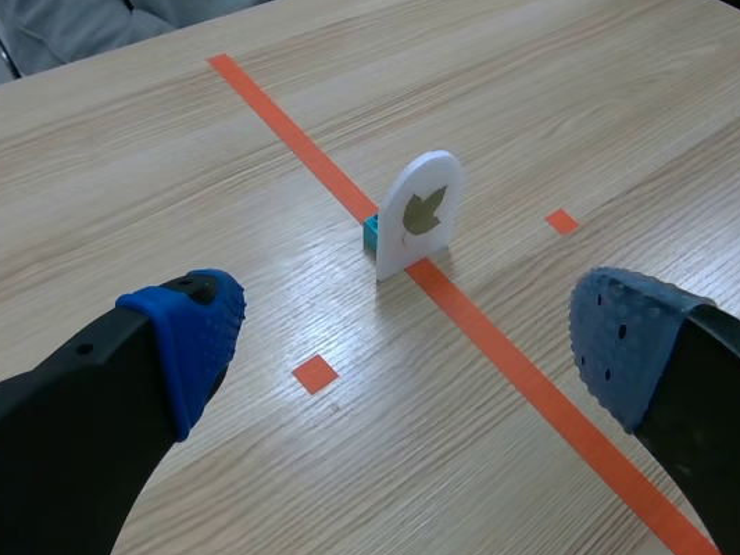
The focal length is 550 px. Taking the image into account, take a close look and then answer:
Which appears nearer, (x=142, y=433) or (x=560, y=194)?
(x=142, y=433)

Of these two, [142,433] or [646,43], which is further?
[646,43]

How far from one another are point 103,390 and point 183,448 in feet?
0.784

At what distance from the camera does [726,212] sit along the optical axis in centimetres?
41.9

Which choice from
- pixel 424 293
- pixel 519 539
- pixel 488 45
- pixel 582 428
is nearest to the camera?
pixel 519 539

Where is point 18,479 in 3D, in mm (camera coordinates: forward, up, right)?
(68, -26, -44)

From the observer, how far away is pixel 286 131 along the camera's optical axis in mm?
447

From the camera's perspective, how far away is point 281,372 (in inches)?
12.92

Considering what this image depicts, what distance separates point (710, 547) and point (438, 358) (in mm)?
170

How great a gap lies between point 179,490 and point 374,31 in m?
0.445

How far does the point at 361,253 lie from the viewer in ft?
1.247

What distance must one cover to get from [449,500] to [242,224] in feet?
0.751

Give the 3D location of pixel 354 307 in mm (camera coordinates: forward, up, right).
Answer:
(356, -19, -10)

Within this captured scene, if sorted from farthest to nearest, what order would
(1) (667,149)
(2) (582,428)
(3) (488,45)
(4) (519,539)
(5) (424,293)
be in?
1. (3) (488,45)
2. (1) (667,149)
3. (5) (424,293)
4. (2) (582,428)
5. (4) (519,539)

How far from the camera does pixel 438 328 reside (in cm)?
35.0

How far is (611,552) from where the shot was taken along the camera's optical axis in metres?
0.280

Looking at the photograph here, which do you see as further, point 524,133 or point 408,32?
point 408,32

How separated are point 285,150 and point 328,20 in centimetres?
19.0

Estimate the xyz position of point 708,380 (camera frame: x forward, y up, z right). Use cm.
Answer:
(8.7, -1.6, 5.4)

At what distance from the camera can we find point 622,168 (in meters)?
0.441

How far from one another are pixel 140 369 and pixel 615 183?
1.383 ft

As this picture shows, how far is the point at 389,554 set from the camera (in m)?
0.276

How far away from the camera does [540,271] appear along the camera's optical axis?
1.244 feet
